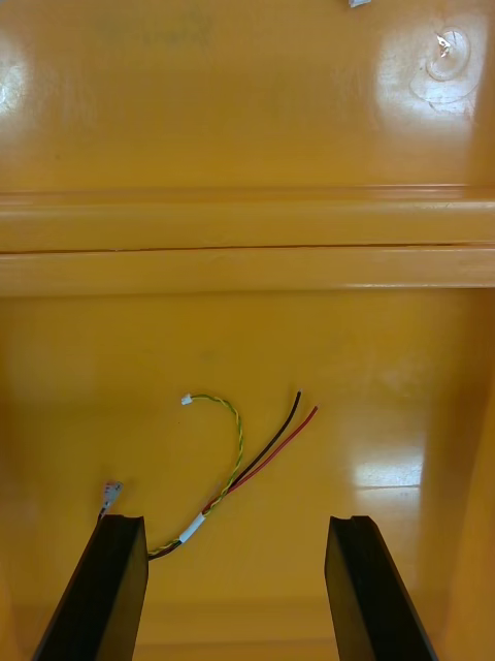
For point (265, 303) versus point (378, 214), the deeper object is point (265, 303).
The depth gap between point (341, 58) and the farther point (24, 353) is 3.8 cm.
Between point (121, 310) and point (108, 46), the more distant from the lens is point (121, 310).
